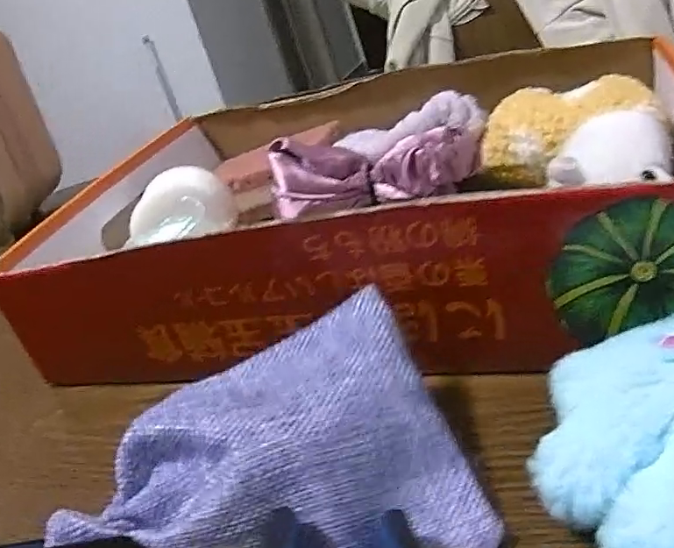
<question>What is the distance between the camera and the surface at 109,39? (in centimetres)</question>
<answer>around 272.9 centimetres</answer>
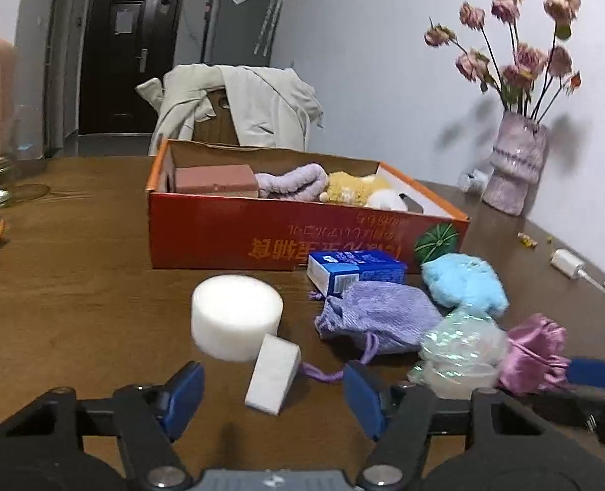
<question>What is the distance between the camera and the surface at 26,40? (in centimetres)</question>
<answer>around 186.3 centimetres</answer>
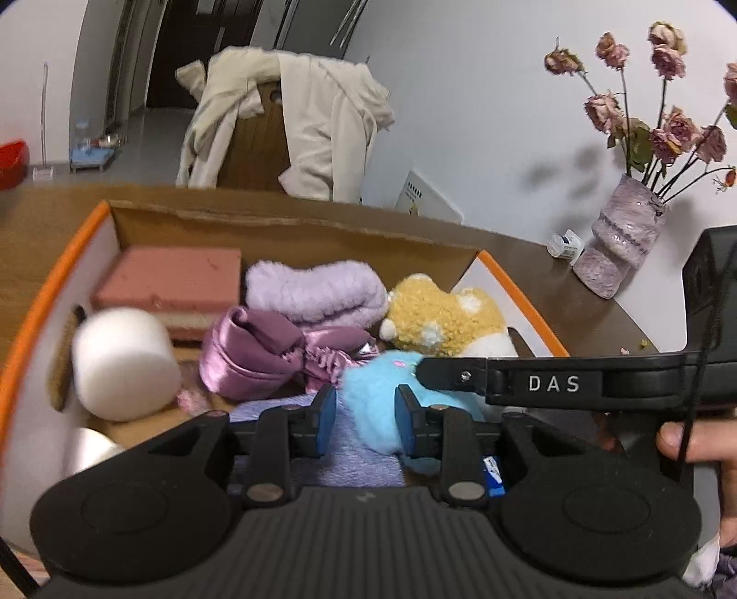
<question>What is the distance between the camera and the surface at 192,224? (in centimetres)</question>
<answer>around 22.0 centimetres</answer>
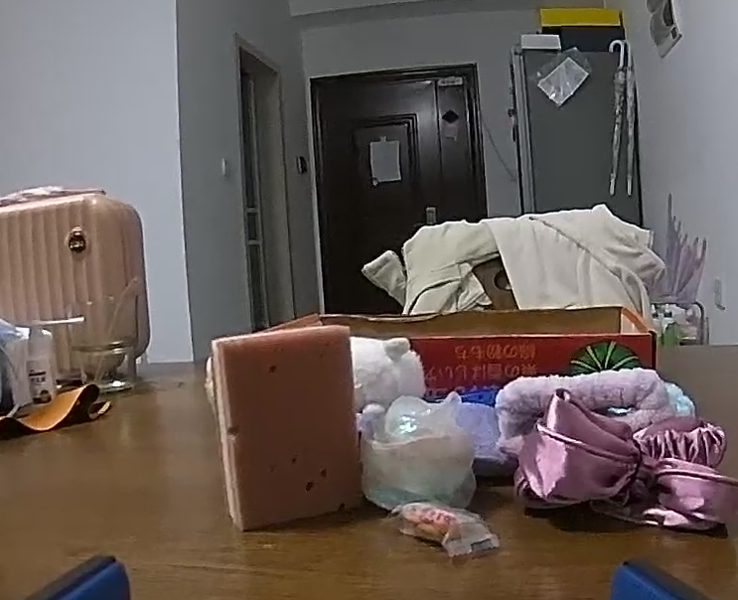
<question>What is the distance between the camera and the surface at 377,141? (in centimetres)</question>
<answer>around 514.2 centimetres</answer>
